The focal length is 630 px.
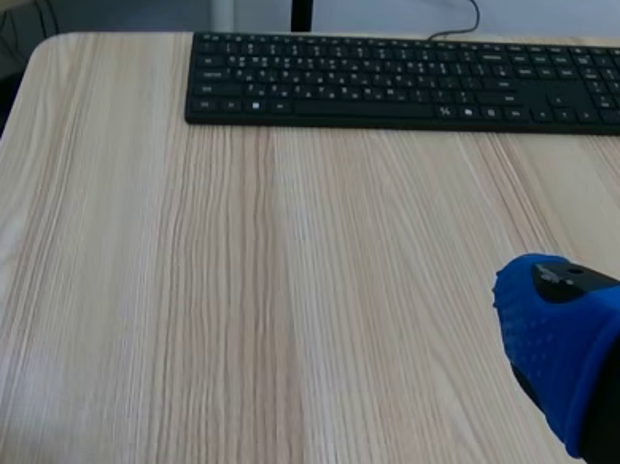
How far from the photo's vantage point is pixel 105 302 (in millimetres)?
359

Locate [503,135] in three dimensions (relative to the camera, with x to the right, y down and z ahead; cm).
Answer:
(15.3, -7.6, 50.0)

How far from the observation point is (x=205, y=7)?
36.71 inches

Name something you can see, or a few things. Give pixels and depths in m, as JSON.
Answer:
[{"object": "black keyboard", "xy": [434, 81], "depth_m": 0.522}]

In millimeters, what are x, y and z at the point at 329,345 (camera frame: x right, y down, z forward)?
(11, 64, 348)

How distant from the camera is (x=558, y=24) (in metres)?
0.667

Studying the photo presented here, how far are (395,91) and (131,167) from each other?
217 millimetres

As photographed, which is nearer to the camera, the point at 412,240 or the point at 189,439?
the point at 189,439

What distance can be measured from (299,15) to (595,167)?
0.329 meters

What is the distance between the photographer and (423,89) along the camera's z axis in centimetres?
51.3

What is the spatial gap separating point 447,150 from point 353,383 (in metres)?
0.223

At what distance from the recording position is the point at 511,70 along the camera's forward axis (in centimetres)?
54.0

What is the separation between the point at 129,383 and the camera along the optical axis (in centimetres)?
32.3

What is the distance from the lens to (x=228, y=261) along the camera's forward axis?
0.388 metres

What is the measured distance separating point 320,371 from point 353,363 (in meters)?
0.019

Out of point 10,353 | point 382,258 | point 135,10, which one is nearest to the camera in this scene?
point 10,353

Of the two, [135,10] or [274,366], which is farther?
[135,10]

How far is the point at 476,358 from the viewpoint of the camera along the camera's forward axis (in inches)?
13.70
